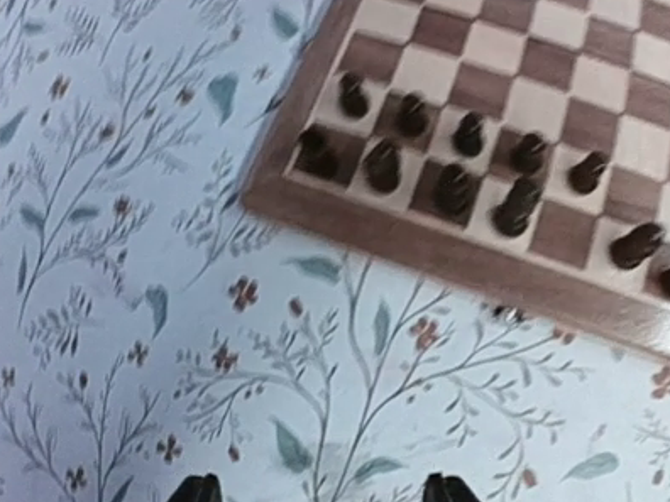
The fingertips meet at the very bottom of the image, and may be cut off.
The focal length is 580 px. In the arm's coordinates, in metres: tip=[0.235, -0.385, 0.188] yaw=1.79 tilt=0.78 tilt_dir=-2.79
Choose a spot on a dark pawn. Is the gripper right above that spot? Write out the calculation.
Dark pawn: at (640, 244)
Going straight down, the gripper lands at: (372, 435)
Error right in the image ≈ 0.122 m
Error up in the image ≈ 0.076 m
Image right, in the arm's axes = (cos(yaw), sin(yaw)) = (cos(1.79), sin(1.79)) = (-0.217, 0.976)
Image up, in the arm's axes = (-sin(yaw), cos(yaw)) = (-0.976, -0.217)
Move = error right × image right + error up × image up = 0.122 × (-0.217, 0.976) + 0.076 × (-0.976, -0.217) = (-0.101, 0.103) m
Target = tip + move = (0.235, -0.385) + (-0.101, 0.103) = (0.134, -0.282) m
Distance to move = √((-0.101)² + 0.103²) = 0.144 m
Lined up (within 0.02 m)? 0.144 ≥ 0.02, so no
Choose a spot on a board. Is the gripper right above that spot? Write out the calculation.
Board: at (565, 48)
Going straight down, the gripper lands at: (372, 435)
Error right in the image ≈ 0.114 m
Error up in the image ≈ 0.195 m
Image right, in the arm's axes = (cos(yaw), sin(yaw)) = (cos(1.79), sin(1.79)) = (-0.217, 0.976)
Image up, in the arm's axes = (-sin(yaw), cos(yaw)) = (-0.976, -0.217)
Move = error right × image right + error up × image up = 0.114 × (-0.217, 0.976) + 0.195 × (-0.976, -0.217) = (-0.215, 0.069) m
Target = tip + move = (0.235, -0.385) + (-0.215, 0.069) = (0.020, -0.316) m
Distance to move = √((-0.215)² + 0.069²) = 0.226 m
Lined up (within 0.02 m)? 0.226 ≥ 0.02, so no
